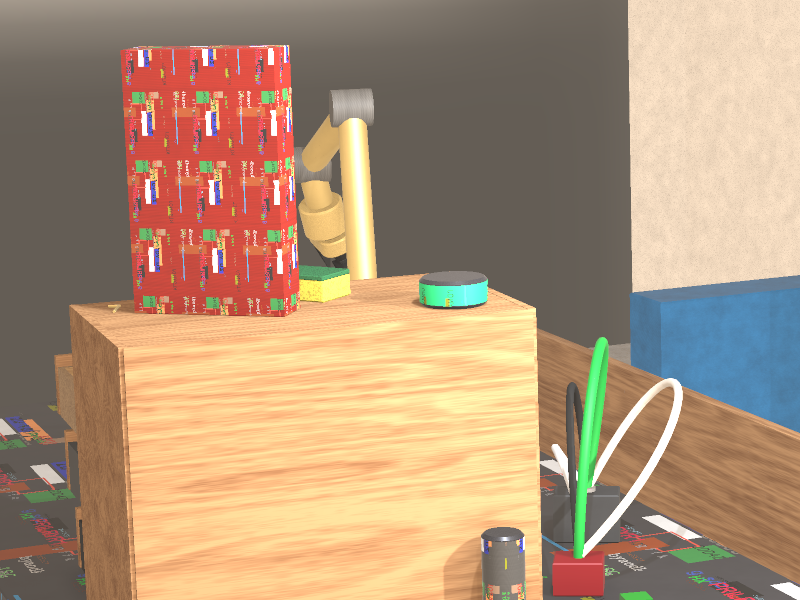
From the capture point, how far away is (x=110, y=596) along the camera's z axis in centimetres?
287.6

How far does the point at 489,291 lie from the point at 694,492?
2.208 feet

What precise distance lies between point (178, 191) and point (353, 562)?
1.643ft

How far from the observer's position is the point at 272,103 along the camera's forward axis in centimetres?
279.8

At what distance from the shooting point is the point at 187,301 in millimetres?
2878

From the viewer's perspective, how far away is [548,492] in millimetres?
3519

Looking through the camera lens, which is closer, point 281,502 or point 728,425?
point 281,502

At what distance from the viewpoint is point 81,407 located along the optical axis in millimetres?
2955

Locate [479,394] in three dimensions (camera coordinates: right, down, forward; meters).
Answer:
(0.097, 0.115, 2.836)

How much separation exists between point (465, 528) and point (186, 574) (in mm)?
352

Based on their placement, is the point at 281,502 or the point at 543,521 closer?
the point at 281,502

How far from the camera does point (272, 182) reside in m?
2.817

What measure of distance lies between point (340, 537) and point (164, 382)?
0.295 m

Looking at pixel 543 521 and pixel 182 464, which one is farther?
pixel 543 521

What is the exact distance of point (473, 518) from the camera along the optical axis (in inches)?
112.59

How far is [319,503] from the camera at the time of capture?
2.792 m

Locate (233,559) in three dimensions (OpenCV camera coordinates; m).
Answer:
(-0.198, 0.309, 2.769)
